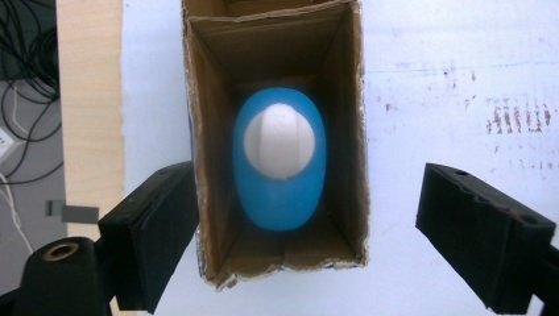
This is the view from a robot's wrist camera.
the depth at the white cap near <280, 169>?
13.2 cm.
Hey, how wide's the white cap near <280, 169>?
3.3 cm.
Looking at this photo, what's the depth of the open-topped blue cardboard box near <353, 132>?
17.0 cm.
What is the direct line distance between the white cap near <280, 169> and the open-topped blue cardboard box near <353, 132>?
6.1 cm.
